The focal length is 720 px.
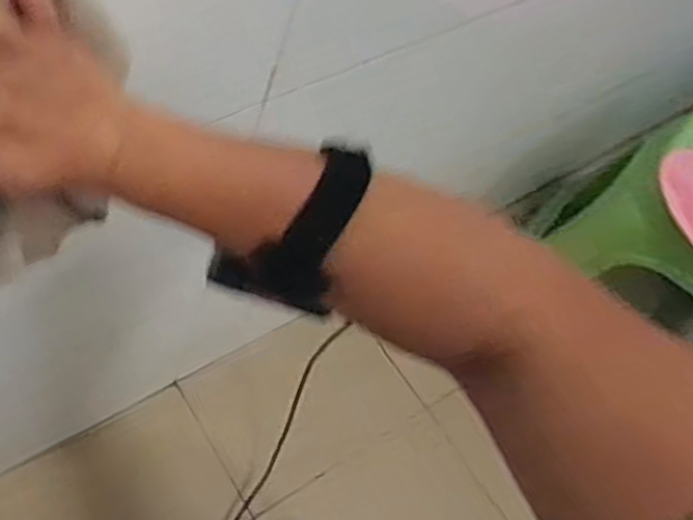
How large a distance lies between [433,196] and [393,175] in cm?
2.0

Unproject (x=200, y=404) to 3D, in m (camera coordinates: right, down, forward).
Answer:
(-0.196, 0.190, 0.947)

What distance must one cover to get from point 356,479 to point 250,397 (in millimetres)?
163

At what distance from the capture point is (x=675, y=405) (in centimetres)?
30.7

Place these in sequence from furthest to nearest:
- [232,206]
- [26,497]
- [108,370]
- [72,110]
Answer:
[108,370]
[26,497]
[232,206]
[72,110]

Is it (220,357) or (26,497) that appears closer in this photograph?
(26,497)

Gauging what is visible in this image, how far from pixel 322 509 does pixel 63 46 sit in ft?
2.61

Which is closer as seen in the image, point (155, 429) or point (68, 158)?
point (68, 158)

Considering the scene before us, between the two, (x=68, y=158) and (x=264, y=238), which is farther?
(x=264, y=238)

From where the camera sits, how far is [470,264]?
0.34 metres

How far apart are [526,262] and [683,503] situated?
10.0 centimetres

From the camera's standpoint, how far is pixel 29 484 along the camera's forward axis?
2.719 ft

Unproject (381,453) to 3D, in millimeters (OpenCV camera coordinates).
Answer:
(31, 236, 953)

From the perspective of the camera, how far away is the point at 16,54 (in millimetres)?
265

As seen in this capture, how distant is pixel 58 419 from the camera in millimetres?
892

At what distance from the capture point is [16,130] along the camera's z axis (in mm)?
277

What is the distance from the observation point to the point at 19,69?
0.881 feet

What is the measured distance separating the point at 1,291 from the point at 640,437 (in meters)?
0.77

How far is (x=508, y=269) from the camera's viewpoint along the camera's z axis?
334 mm

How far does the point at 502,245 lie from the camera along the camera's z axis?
1.110 feet

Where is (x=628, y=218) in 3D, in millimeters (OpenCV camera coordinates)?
(291, -50, 882)

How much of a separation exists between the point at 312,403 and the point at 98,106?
27.46 inches

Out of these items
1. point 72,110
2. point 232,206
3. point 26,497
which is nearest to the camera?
point 72,110
